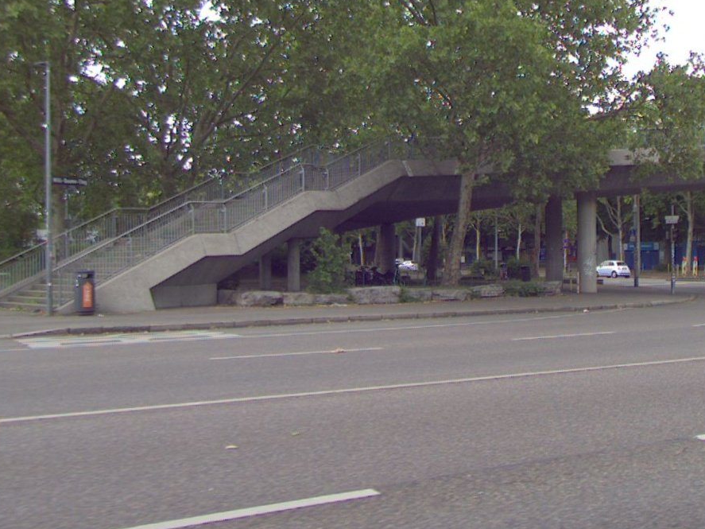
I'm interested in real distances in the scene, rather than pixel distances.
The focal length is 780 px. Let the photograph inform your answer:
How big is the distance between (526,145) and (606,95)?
7342 millimetres

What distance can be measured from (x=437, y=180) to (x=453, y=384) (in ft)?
74.6

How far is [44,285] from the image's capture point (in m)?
19.2

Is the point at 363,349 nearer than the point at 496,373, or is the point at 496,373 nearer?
the point at 496,373

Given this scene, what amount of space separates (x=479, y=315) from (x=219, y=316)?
6.27m

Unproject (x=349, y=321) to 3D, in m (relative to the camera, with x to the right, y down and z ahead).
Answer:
(-0.05, 1.22, 17.48)

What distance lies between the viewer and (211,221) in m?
25.2

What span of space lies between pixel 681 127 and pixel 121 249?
18461mm

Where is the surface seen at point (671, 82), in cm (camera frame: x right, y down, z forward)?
(1023, -562, 2469)

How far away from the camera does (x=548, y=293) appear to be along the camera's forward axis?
2650 centimetres

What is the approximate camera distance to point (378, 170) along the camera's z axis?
90.3 ft

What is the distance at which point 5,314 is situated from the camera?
57.0 feet

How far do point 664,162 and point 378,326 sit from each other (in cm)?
1568

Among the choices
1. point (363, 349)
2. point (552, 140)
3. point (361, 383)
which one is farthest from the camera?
point (552, 140)

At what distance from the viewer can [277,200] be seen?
24352 mm

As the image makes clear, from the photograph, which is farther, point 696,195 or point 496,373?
point 696,195

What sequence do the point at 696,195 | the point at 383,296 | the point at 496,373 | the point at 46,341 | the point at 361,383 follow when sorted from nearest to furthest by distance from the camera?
the point at 361,383, the point at 496,373, the point at 46,341, the point at 383,296, the point at 696,195

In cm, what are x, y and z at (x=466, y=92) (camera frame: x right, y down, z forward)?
(329, -471, 2217)

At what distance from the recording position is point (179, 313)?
1824 cm

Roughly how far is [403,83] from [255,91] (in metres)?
21.7

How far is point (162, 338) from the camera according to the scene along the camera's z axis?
1360cm

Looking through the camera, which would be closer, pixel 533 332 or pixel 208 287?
pixel 533 332

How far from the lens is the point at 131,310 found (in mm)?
18699
